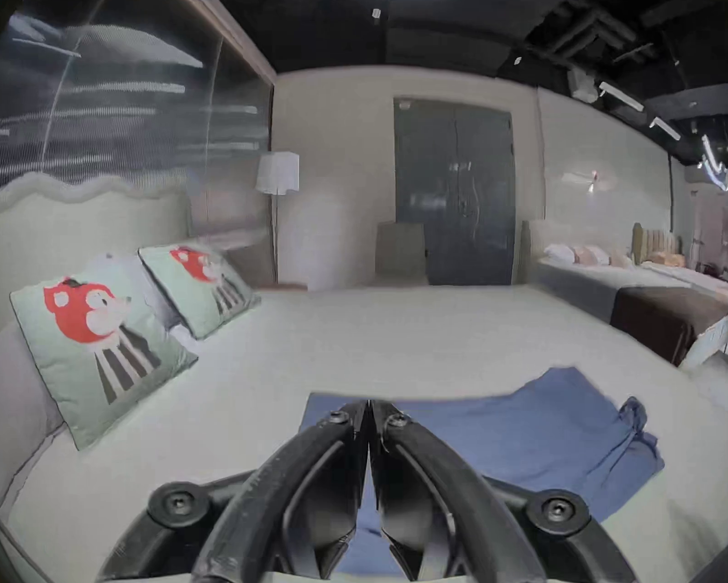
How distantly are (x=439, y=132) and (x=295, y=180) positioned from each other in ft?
5.554

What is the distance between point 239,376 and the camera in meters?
0.555

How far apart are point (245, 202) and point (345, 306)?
5.568 ft

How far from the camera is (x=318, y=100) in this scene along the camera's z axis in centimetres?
239.4

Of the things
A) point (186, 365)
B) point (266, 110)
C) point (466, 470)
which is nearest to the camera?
point (466, 470)

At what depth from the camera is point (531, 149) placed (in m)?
2.416

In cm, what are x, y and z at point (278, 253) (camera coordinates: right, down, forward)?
(-96.9, -43.0, 281.5)

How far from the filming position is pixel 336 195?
2652 millimetres

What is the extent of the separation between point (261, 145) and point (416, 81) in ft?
6.169

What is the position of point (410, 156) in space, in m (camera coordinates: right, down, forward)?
(0.488, -1.465, 2.543)

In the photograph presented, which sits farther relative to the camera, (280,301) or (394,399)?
(280,301)

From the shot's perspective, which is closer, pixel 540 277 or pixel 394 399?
pixel 394 399

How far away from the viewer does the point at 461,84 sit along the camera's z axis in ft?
7.432

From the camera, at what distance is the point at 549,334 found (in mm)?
693

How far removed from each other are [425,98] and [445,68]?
53.8 centimetres

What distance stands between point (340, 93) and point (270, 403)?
309.8 centimetres

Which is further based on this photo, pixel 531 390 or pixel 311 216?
pixel 311 216

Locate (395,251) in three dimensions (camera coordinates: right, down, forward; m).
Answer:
(0.240, -0.305, 1.931)

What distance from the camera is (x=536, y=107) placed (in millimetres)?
2250

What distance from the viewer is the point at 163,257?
74.8 cm

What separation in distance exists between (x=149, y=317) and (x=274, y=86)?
10.231 ft

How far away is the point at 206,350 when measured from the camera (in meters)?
0.673

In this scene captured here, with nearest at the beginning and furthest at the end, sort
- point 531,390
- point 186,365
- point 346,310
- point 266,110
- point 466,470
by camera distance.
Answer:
point 466,470
point 531,390
point 186,365
point 346,310
point 266,110
